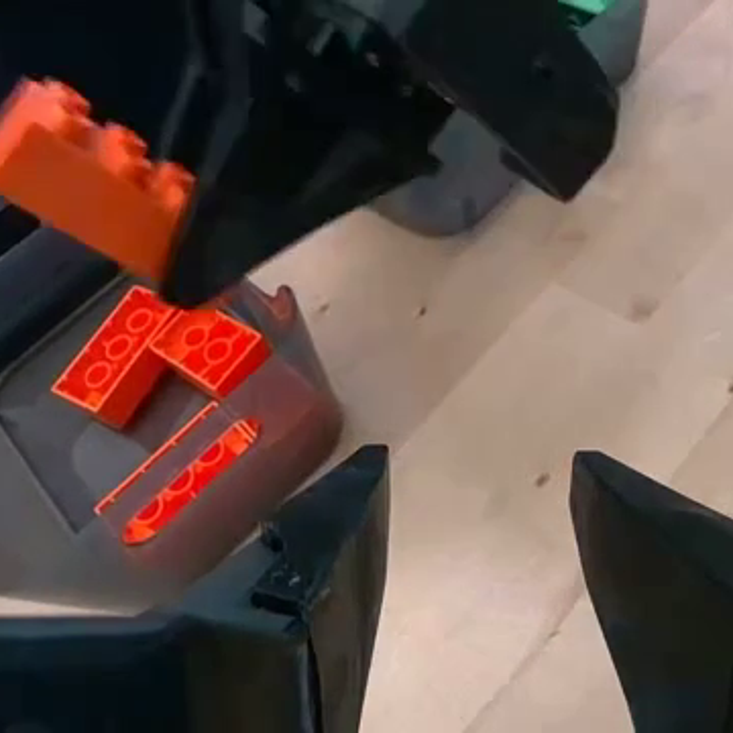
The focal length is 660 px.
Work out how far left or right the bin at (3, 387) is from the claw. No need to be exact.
0.23 metres to the left
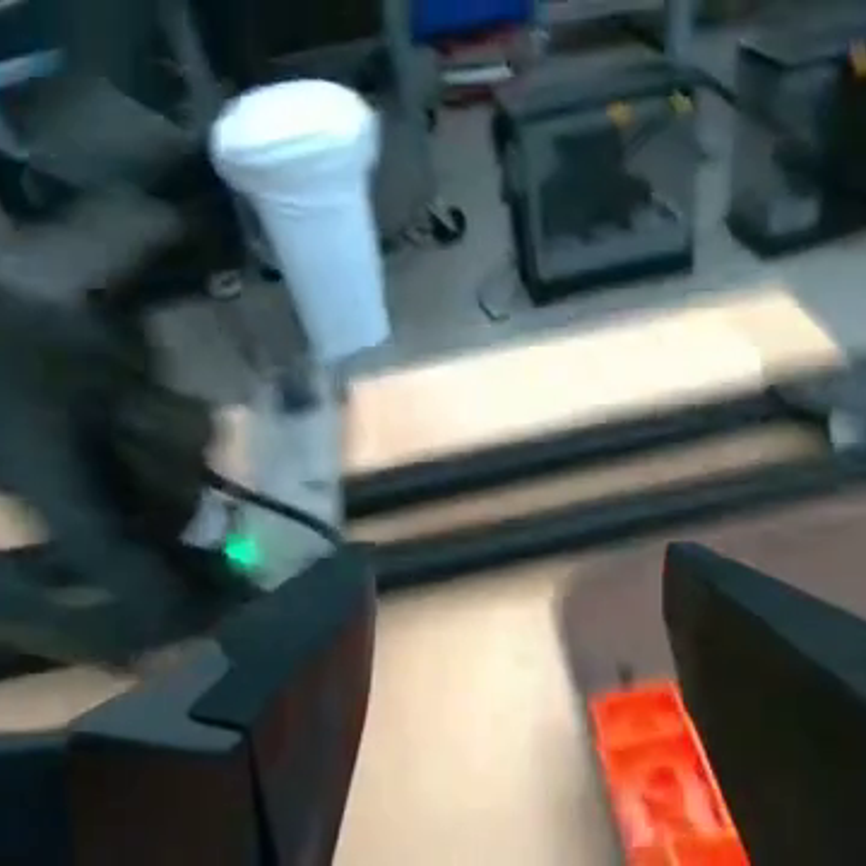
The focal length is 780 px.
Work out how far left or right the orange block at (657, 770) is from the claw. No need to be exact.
0.05 metres to the right
